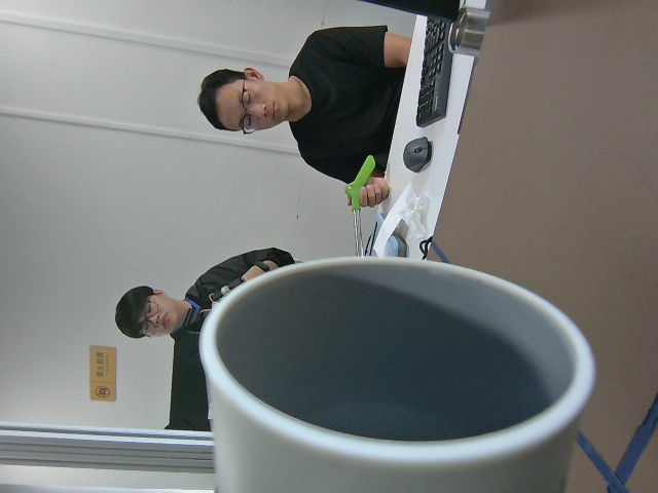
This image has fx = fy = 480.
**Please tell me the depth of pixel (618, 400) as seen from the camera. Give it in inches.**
12.5 in

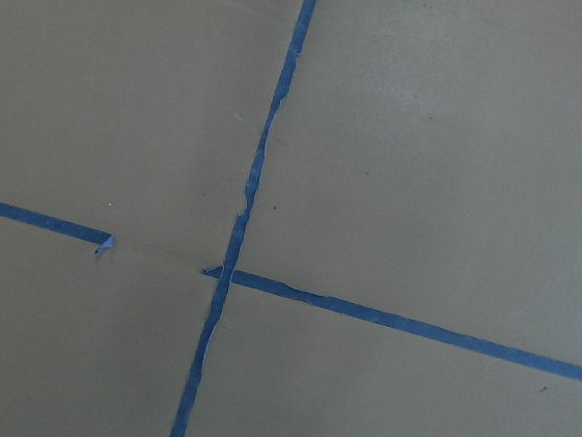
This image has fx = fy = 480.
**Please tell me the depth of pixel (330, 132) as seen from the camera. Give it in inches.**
14.4 in

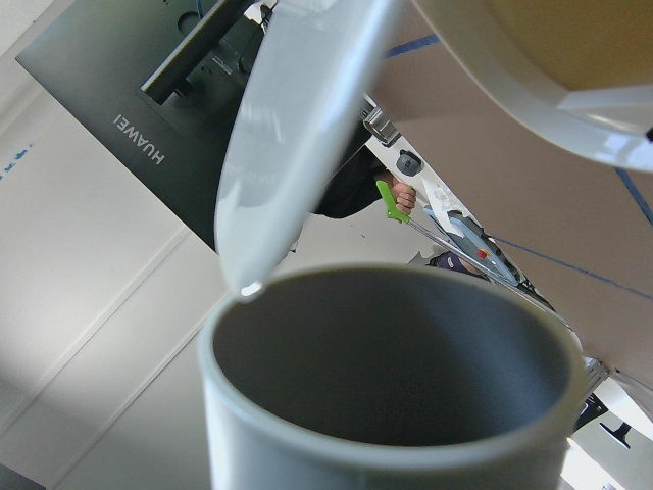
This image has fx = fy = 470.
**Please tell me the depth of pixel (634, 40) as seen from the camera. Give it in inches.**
6.4 in

